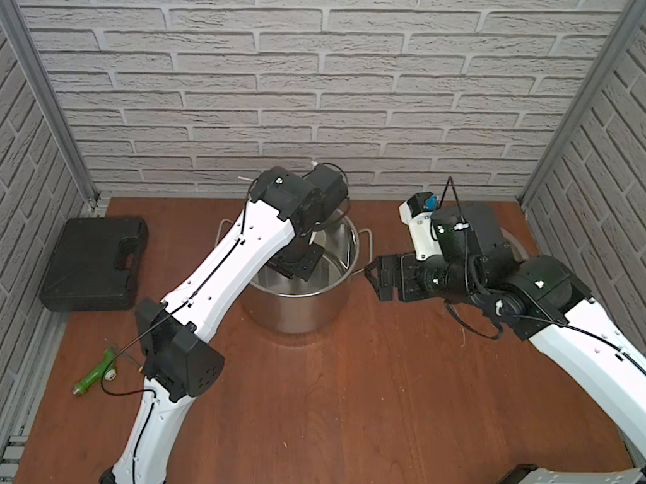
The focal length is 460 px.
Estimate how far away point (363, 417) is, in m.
0.868
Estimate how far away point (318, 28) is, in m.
0.918
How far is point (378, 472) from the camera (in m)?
0.809
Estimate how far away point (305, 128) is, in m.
1.108
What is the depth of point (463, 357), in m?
0.947
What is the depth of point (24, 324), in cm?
96.6
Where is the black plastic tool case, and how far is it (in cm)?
(96, 261), 102.0 cm
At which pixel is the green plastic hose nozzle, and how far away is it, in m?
(98, 371), 0.896 m
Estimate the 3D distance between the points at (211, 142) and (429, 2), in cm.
57.2
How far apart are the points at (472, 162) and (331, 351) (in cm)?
62.9
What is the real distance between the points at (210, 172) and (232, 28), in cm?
39.1
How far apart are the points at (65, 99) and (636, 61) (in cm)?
119.5
